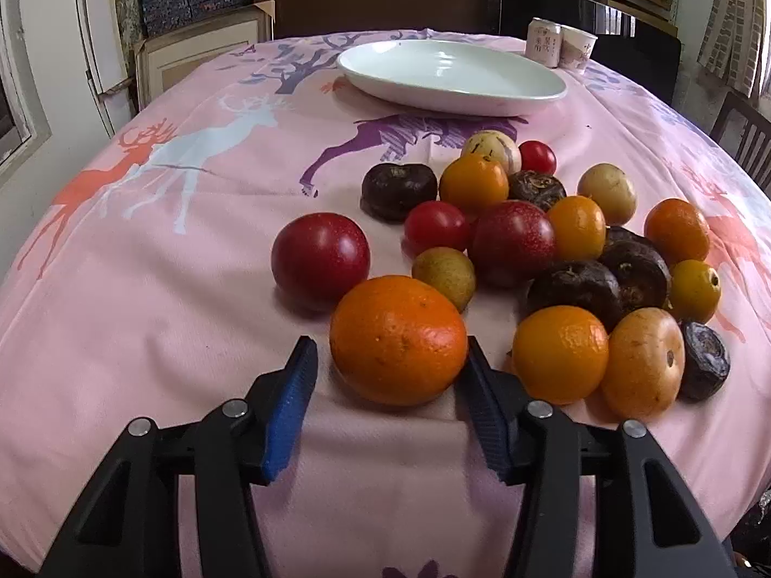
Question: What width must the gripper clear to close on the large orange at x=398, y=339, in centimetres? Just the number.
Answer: 4.3

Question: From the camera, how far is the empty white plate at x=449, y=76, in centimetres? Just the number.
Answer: 35.8

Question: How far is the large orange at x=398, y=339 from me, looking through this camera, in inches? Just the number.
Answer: 3.6

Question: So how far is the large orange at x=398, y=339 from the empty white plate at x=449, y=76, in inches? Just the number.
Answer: 14.6

